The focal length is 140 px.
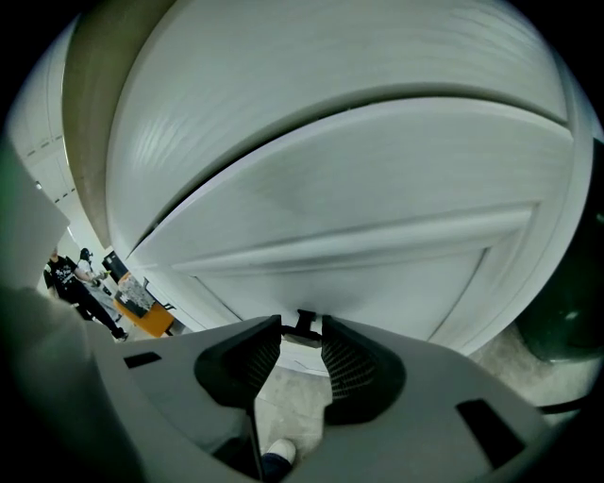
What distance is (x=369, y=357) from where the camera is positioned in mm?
51

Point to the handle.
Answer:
(305, 324)

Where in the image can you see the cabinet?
(377, 208)
